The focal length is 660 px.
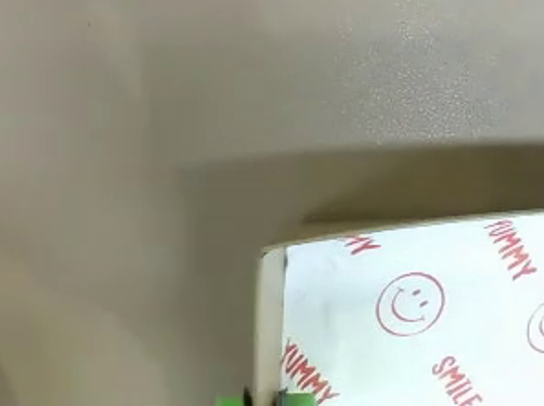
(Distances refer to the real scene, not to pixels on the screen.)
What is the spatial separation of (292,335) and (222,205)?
0.04 metres

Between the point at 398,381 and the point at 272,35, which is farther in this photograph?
the point at 398,381

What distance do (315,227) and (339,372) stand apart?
0.122ft

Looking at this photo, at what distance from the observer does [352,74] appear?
0.469 feet

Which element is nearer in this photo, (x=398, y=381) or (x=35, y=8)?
(x=35, y=8)

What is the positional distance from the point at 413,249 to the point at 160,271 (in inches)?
2.33

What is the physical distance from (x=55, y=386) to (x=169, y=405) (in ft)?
0.10

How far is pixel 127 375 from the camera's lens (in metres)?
0.16

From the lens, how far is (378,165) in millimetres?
150

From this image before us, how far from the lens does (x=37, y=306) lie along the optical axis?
0.499ft

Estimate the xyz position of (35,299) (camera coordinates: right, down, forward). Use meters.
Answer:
(-0.057, 0.023, 0.152)

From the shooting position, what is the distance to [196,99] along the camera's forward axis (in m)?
0.14

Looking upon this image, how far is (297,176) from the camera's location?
14.9 cm

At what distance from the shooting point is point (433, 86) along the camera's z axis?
0.15 meters

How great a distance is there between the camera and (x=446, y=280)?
155 mm

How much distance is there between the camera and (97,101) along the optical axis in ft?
0.46

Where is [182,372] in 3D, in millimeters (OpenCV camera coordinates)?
(-23, 42, 162)

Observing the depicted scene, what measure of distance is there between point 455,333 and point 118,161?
3.63 inches

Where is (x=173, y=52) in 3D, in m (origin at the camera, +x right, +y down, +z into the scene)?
(-0.021, -0.032, 0.137)

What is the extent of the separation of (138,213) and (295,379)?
0.06 m

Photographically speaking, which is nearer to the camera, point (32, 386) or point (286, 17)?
point (286, 17)
